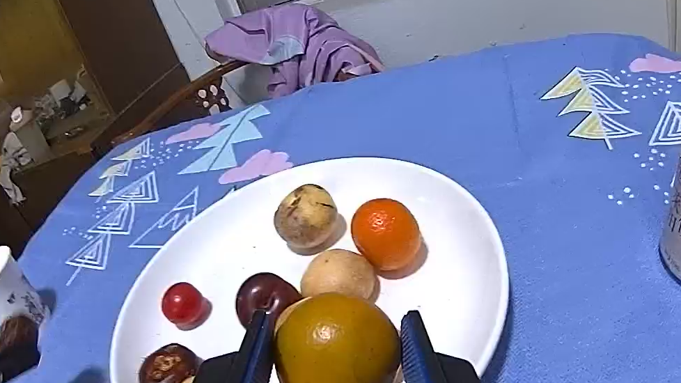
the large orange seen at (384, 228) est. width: 4.5 cm.
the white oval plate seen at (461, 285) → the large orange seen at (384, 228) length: 5.7 cm.
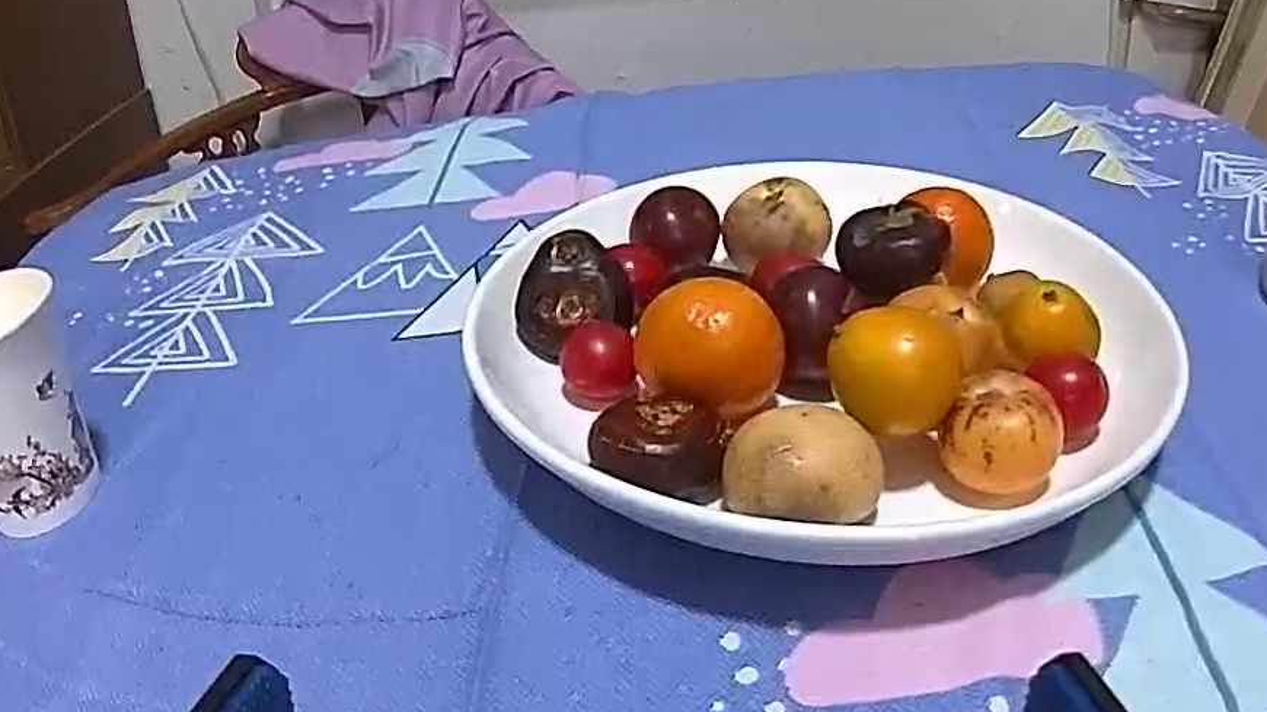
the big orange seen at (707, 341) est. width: 4.5 cm.
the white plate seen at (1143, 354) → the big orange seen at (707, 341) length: 16.0 cm.
